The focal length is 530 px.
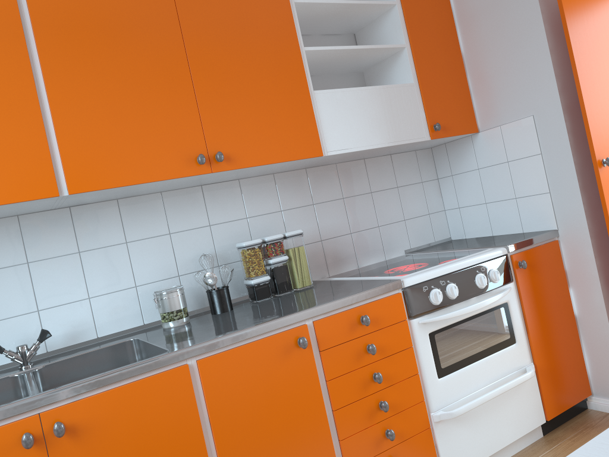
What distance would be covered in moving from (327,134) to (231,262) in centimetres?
72

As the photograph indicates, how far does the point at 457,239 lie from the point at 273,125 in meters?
1.43

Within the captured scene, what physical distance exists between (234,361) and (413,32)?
72.6 inches

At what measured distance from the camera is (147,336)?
77.1 inches

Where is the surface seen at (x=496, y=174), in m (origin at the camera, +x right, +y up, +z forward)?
(1.07, 0.25, 2.71)

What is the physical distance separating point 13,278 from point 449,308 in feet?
5.53

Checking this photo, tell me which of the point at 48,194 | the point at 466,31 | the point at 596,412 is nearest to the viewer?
the point at 48,194

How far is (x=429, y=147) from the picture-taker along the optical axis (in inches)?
118

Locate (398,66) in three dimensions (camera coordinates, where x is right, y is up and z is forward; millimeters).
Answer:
(552, 781, 2646)

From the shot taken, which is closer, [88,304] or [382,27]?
[88,304]

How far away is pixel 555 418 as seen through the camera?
2.38 m

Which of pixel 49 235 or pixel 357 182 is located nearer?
pixel 49 235

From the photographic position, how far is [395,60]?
8.73 feet

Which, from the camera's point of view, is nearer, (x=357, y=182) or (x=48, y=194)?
(x=48, y=194)

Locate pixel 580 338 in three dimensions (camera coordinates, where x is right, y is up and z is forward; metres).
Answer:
(1.38, -0.55, 2.49)

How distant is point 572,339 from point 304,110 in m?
1.63

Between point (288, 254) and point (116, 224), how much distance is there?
29.1 inches

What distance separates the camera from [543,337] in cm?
235

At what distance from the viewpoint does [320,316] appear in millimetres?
1828

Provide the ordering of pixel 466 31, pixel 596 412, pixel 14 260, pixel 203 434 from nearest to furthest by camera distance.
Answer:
1. pixel 203 434
2. pixel 14 260
3. pixel 596 412
4. pixel 466 31

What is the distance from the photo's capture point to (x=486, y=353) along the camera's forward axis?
218cm

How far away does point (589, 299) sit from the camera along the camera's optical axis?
2414mm

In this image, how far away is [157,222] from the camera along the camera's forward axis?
2256mm
